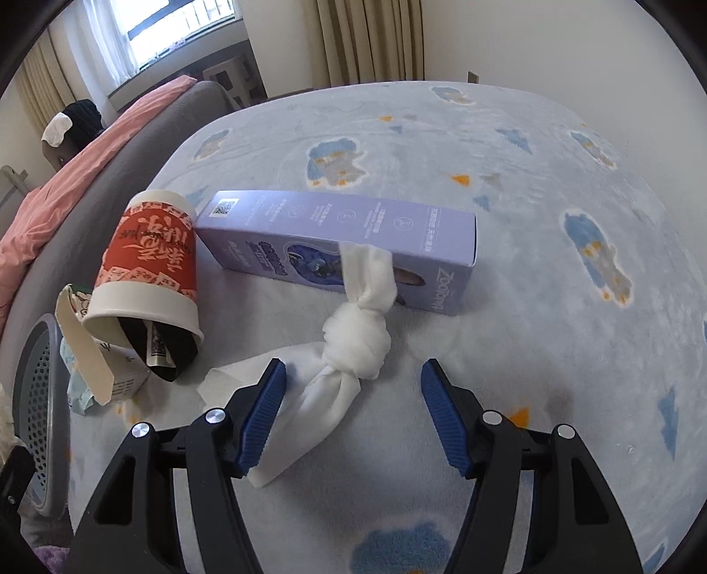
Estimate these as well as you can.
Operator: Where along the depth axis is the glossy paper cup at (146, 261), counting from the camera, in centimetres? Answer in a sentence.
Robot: The glossy paper cup at (146, 261) lies at roughly 10.0 cm from the camera.
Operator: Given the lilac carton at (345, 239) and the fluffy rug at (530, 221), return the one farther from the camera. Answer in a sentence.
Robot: Out of the lilac carton at (345, 239) and the fluffy rug at (530, 221), the one further from the camera is the fluffy rug.
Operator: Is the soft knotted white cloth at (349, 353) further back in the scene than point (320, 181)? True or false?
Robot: False
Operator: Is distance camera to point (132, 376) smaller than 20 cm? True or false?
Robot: True
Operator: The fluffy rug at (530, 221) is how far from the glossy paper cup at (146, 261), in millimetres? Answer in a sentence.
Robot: The real-world distance between the glossy paper cup at (146, 261) and the fluffy rug at (530, 221) is approximately 234 mm.
